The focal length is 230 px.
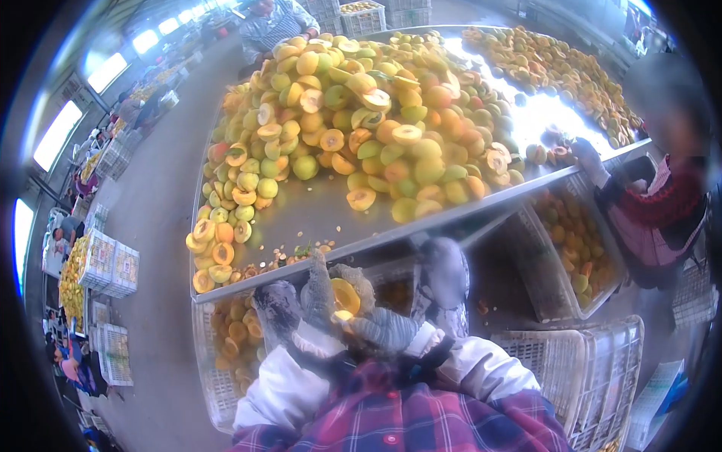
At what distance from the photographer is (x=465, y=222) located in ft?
1.863

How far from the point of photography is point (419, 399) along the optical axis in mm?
238

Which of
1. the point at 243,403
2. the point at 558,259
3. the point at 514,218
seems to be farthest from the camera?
the point at 514,218

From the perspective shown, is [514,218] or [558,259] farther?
[514,218]

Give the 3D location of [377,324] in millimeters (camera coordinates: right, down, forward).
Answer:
(22, 138, 306)

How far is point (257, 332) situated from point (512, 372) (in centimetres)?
69.4

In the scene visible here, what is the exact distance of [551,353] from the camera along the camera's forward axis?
21.61 inches

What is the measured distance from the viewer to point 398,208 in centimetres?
51.5

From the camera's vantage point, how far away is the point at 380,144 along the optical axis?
0.511 meters

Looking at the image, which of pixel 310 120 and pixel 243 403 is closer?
pixel 243 403

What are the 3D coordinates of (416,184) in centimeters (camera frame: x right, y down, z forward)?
(11.8, -8.9, 48.5)

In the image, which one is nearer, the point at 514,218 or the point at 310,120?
the point at 310,120

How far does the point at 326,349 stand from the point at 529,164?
0.660 meters

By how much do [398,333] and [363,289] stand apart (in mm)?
82

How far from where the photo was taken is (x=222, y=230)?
1.801 ft

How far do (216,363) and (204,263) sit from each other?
430mm

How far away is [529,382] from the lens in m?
0.210

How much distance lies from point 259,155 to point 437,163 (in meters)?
0.439

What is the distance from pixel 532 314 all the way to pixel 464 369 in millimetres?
702

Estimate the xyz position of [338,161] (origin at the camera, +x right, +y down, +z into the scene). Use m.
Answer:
(-0.053, -0.151, 0.534)

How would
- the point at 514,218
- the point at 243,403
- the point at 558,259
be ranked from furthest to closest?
the point at 514,218
the point at 558,259
the point at 243,403

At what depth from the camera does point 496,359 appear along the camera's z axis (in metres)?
0.261

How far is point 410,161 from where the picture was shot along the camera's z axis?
1.557 feet
